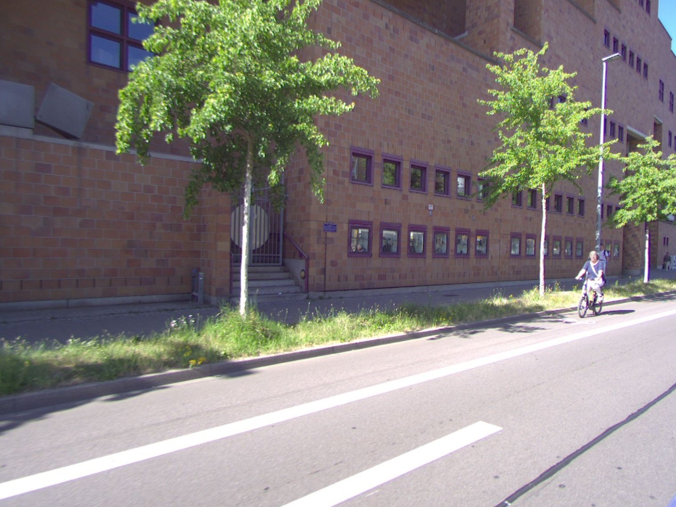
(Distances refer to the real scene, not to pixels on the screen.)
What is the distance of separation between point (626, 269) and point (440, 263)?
1981 centimetres

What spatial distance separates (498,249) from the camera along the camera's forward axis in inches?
659

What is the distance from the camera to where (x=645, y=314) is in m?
11.2

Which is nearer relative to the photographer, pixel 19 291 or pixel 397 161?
pixel 19 291

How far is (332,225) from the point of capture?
1193 cm

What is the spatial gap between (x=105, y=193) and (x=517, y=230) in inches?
578

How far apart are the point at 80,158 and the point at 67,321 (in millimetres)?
3329

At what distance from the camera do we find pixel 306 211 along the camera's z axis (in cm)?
1168

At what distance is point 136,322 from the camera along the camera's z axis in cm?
785

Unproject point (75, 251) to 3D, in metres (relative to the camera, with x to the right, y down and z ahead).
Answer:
(-5.34, -0.05, 9.24)

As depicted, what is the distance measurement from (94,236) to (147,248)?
107 centimetres

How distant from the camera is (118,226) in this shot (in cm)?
969

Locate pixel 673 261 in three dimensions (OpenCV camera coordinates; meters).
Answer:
(29.24, 0.70, 37.10)

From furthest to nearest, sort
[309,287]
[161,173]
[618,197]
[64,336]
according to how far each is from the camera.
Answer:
[618,197] > [309,287] > [161,173] > [64,336]

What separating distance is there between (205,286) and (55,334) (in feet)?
13.0

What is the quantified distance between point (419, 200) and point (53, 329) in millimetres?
10214

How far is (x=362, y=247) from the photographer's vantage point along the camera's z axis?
42.1 feet

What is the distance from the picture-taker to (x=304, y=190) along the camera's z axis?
11.8m

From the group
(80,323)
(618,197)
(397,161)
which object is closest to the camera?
(80,323)

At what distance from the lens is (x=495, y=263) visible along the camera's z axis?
1669cm

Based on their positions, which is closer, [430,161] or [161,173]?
[161,173]

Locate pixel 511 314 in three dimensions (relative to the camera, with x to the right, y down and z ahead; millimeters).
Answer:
(4163, 1401, 10355)
